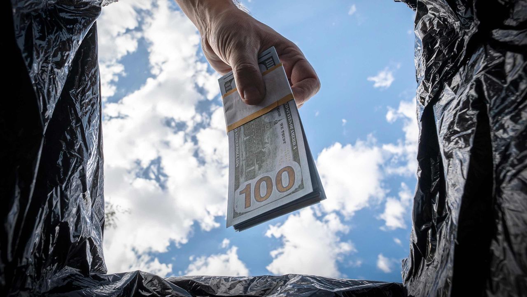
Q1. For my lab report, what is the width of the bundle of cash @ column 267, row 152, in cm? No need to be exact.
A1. 6 cm.

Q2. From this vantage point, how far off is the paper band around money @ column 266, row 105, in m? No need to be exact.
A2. 0.30 m.

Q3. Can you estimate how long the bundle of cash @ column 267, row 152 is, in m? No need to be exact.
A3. 0.14 m.

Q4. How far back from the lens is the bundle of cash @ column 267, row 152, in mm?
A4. 278 mm.

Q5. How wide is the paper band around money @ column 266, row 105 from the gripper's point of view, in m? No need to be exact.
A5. 0.04 m.

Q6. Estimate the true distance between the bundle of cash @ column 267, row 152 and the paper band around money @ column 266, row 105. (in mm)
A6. 47 mm.

